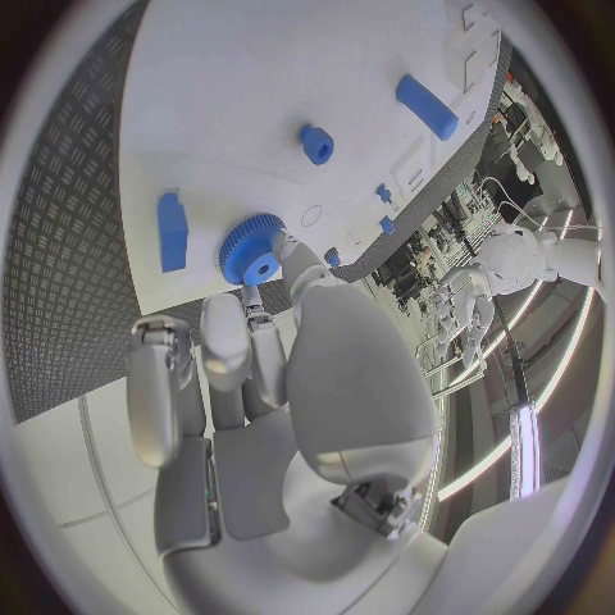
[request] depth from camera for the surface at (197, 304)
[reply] Its depth is about 163 millimeters.
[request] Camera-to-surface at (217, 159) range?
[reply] About 64 millimeters.
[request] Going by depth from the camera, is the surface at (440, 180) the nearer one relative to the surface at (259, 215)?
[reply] No
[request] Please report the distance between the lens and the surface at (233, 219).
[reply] Approximately 104 millimeters.
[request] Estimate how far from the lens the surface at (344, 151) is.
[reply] I'd estimate 101 millimeters.
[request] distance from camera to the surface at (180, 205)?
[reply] About 62 millimeters from the camera.
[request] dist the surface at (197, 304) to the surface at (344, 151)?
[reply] My estimate is 174 millimeters.
